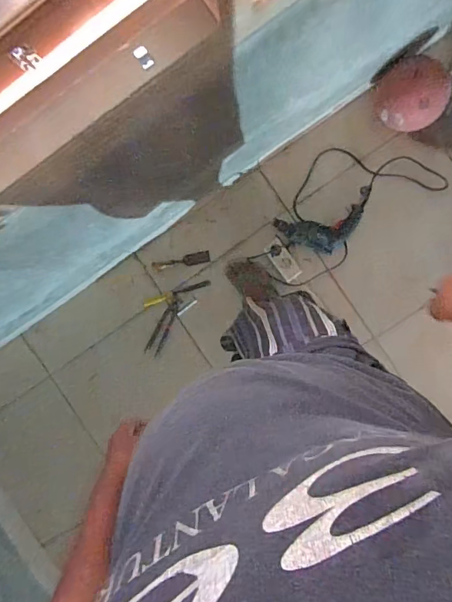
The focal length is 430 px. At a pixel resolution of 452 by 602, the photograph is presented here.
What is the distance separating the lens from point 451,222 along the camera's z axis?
1.357 metres

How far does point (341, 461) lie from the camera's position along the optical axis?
262 mm

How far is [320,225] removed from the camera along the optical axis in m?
1.401

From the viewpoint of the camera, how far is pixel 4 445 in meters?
1.514

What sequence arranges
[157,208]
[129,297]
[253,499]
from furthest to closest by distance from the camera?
[129,297] → [157,208] → [253,499]

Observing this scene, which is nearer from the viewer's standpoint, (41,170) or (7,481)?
(41,170)

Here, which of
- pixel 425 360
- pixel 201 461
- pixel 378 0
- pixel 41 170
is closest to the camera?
pixel 201 461

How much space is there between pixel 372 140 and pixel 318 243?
351 mm

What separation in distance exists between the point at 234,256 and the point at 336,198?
37.2cm

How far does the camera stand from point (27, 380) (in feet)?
5.037

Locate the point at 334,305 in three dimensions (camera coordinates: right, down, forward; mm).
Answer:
(352, 14, 1416)

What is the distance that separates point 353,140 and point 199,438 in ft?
4.044

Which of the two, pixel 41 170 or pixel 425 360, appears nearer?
pixel 41 170

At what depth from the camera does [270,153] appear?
132.2 centimetres

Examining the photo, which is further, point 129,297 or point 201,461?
point 129,297

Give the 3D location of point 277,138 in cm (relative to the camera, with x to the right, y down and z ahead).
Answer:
(14.8, -46.5, 124.4)

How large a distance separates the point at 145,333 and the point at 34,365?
41.5 cm

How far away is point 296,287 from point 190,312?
1.197 ft

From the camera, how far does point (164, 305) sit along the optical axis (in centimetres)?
149.1

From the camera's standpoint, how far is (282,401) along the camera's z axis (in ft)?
1.259

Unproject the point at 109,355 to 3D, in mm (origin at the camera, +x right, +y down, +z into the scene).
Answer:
(-414, 192, 1544)

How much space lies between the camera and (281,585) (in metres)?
0.213

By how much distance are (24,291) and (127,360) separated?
464mm
